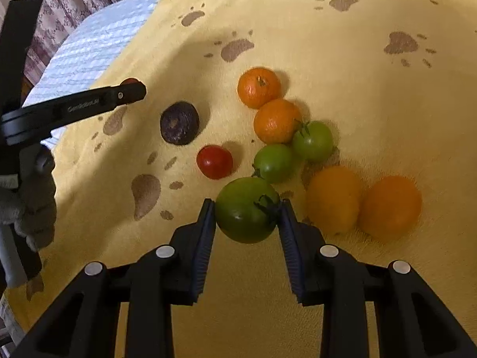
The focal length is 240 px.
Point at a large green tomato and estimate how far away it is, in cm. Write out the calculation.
Position in the image: (246, 209)
Edge pixels: (247, 177), (247, 243)
Apparent span = 243 - 177 = 66 px
True span ≈ 3.2 cm
Depth = focal length · true span / apparent span = 240 · 3.2 / 66 = 11.6 cm
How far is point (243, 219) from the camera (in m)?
0.106
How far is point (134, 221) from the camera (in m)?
0.191
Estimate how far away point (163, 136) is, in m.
0.214
